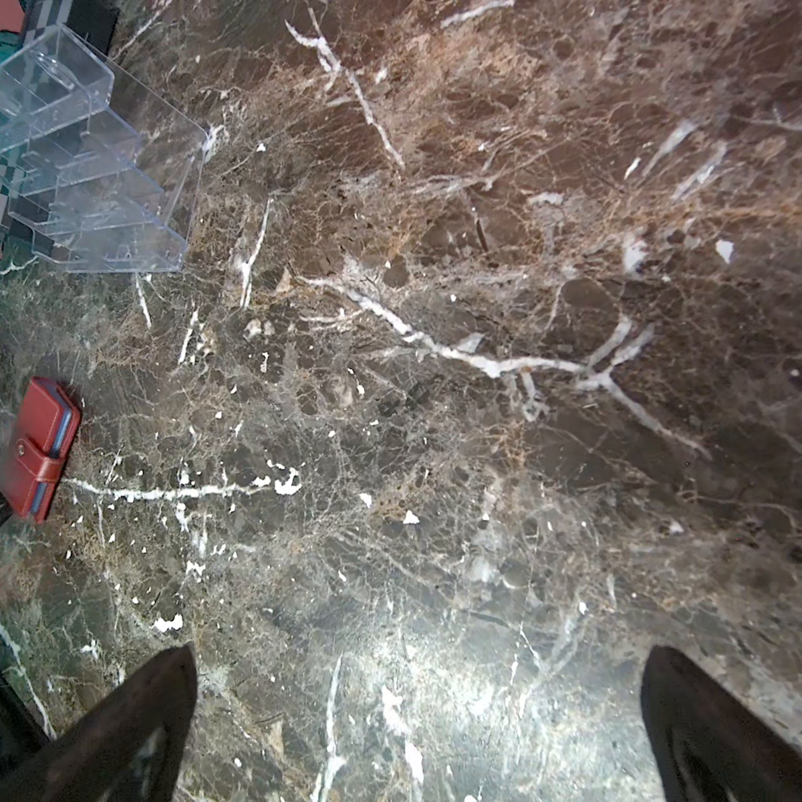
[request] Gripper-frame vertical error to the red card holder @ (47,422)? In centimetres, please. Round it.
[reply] Move 10cm down.
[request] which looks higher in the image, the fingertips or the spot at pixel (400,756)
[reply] In the image, the fingertips appear higher than the spot at pixel (400,756).
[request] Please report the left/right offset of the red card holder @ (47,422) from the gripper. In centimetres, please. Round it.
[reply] 33cm to the left or so.
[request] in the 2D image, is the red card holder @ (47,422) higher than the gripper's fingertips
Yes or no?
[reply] Yes.
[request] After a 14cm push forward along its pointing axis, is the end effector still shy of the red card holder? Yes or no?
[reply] Yes.
